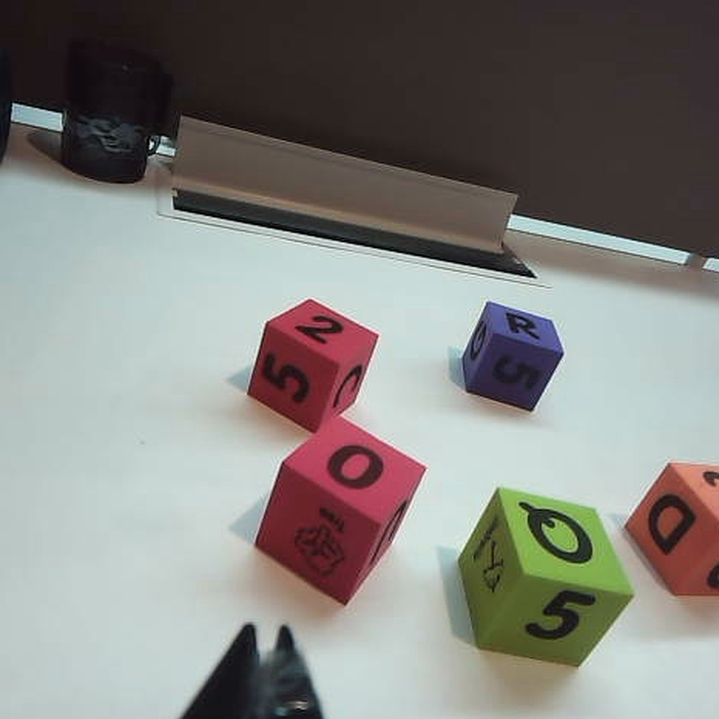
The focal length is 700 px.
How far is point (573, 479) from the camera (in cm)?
44.1
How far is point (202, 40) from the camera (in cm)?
65.6
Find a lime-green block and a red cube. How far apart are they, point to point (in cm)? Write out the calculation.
Lime-green block: at (546, 587), depth ≈ 28.6 cm
Red cube: at (313, 355), depth ≈ 38.2 cm
Offset across the image ≈ 13.7 cm
Depth offset = 38.2 - 28.6 = 9.6 cm
Distance = √(offset across the image² + depth offset²) = √(13.7² + 9.6²) = 16.7 cm
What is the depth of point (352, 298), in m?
0.567
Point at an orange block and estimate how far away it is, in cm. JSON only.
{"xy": [708, 531], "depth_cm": 36.0}
